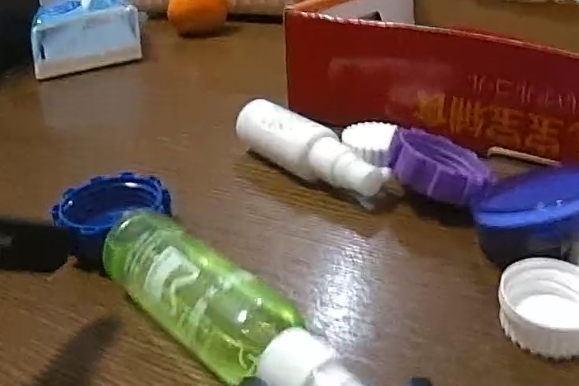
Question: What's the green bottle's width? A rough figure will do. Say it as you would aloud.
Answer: three centimetres

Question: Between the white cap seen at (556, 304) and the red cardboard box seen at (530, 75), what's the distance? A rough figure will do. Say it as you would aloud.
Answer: fourteen centimetres

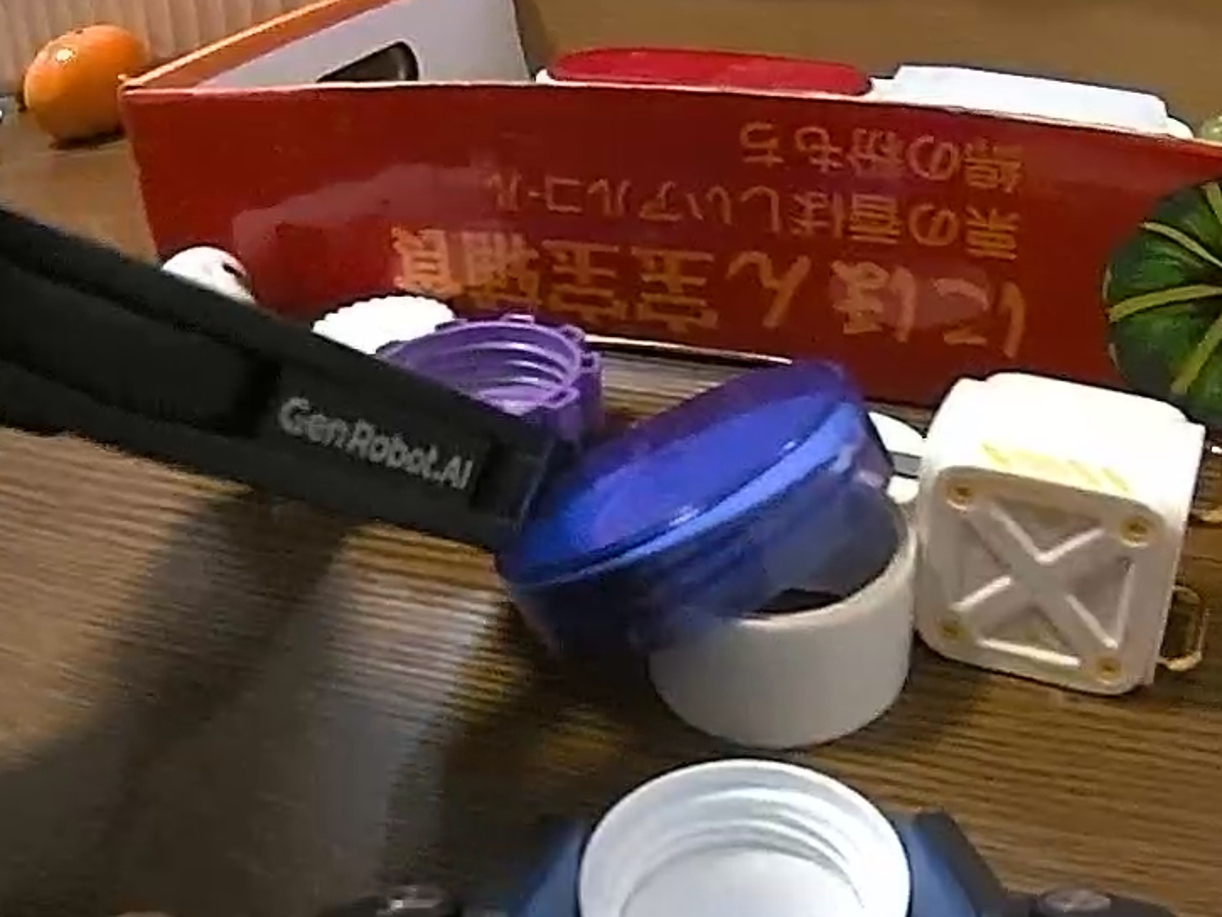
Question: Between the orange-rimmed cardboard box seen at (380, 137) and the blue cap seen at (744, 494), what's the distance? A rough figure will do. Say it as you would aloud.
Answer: sixteen centimetres

